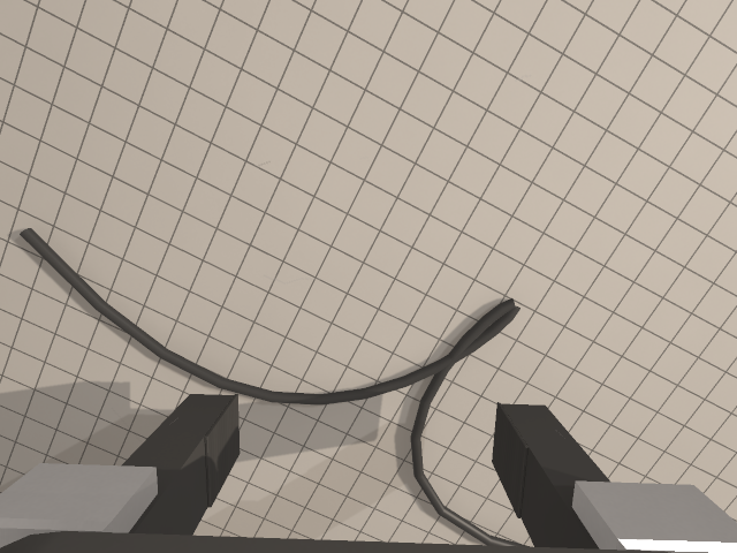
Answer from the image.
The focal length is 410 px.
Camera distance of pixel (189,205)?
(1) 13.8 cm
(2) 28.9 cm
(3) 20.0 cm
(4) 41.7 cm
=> (1)
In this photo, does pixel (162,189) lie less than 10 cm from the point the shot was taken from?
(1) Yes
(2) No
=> (2)
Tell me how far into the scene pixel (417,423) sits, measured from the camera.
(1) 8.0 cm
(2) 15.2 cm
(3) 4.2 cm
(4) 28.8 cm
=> (2)
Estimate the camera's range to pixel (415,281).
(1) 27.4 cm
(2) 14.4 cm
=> (2)
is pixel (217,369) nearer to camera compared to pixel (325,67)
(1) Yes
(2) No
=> (2)
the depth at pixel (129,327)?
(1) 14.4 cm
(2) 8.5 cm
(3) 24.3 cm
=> (1)
